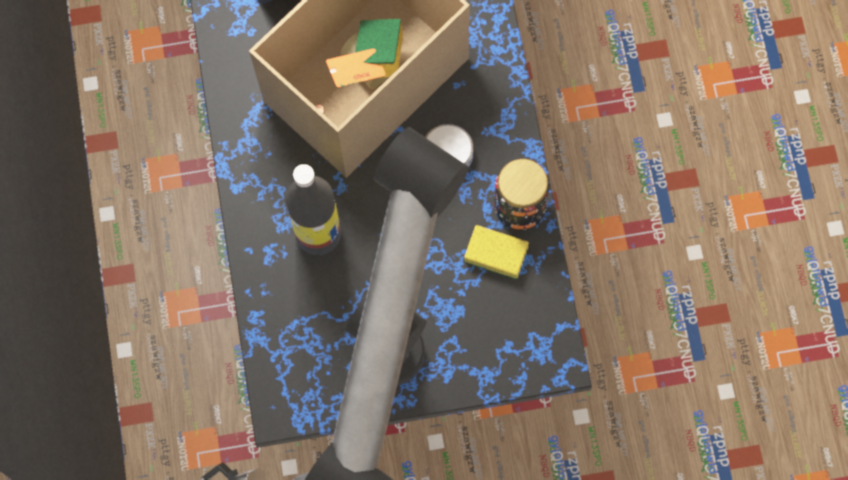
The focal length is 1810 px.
From where this photo was taken, how far away is the jar near 521,194? In meters, please.
approximately 2.91 m

From the camera, how far is the card near 353,68? In meters, please.
approximately 2.97 m

Could you tell me how far apart the bottle near 313,212 and the sponge near 382,42 really are? In meters, please.
approximately 0.35 m

Which is nearest the camera out of the spot at pixel 562,370 and the spot at pixel 383,358?
the spot at pixel 383,358

How far is the sponge near 382,42 from me, looking through this camera? In meters, please.
approximately 3.01 m

The card near 353,68 and the spot at pixel 77,20: distance? In meters, please.
approximately 1.38 m

Say the depth of the bottle near 313,212. In meters, please.
approximately 2.83 m

